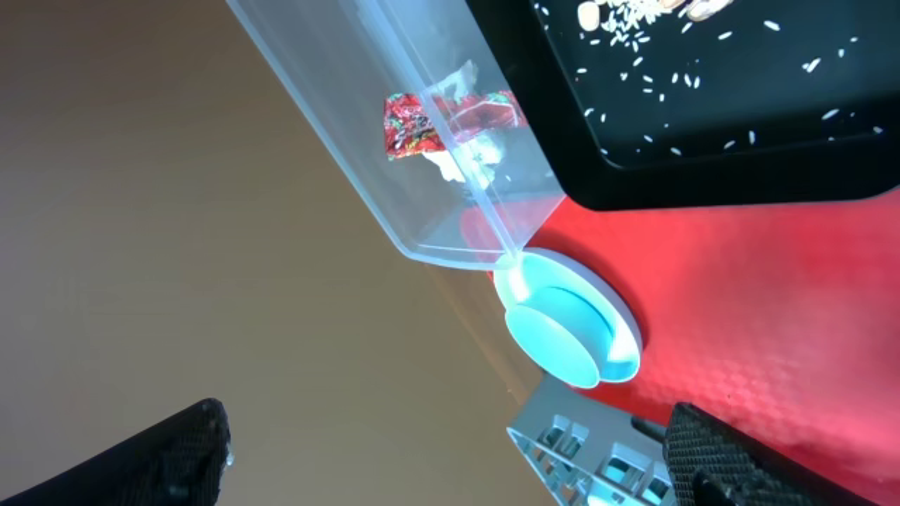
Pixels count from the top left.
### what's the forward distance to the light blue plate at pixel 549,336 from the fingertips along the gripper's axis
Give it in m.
0.309 m

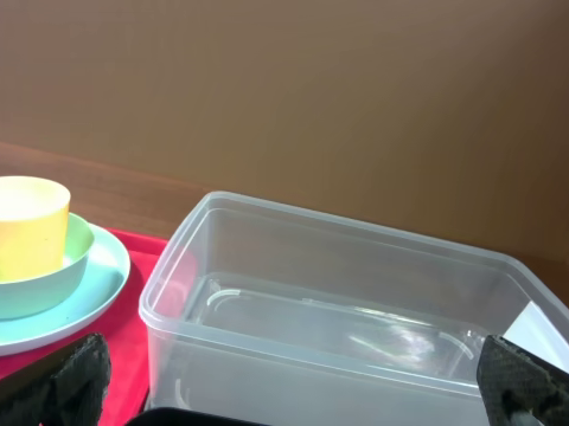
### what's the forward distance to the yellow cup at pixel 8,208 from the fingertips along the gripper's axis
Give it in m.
0.196 m

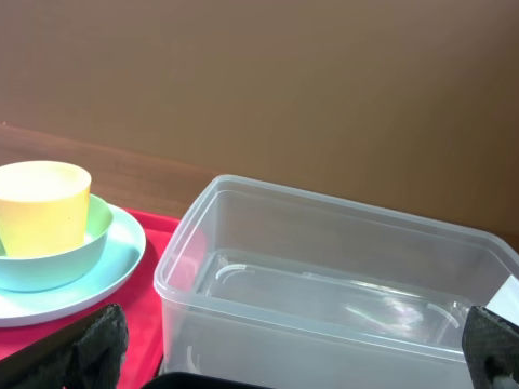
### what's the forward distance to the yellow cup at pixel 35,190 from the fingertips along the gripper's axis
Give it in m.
0.193 m

